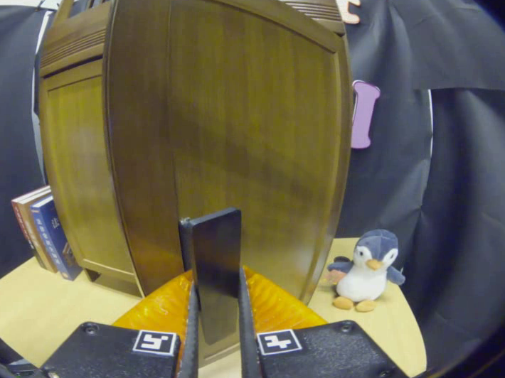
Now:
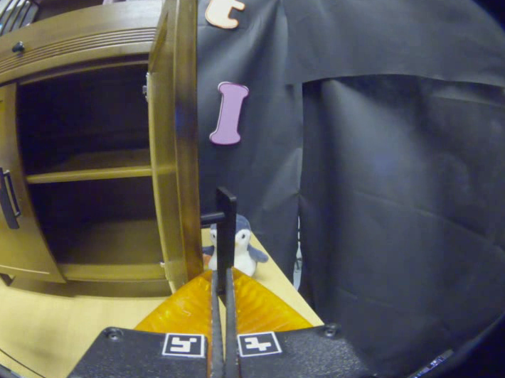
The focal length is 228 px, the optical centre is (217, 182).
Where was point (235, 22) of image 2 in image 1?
[356, 17]
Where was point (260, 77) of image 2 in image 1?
[390, 79]
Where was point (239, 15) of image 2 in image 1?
[358, 10]
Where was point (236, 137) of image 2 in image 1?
[367, 141]
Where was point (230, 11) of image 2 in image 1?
[348, 6]
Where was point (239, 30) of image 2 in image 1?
[362, 26]
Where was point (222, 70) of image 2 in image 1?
[356, 67]
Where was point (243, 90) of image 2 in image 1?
[375, 91]
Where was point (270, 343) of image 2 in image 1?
on the gripper
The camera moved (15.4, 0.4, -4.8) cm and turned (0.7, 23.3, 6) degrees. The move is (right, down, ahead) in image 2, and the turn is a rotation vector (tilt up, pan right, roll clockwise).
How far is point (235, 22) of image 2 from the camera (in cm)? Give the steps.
In image 1: (356, 17)
Lens distortion: too large to triangulate
Estimated depth ≈ 85.3 cm
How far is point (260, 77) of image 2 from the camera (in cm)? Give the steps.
In image 1: (390, 79)
Lens distortion: too large to triangulate
Estimated depth ≈ 95.8 cm
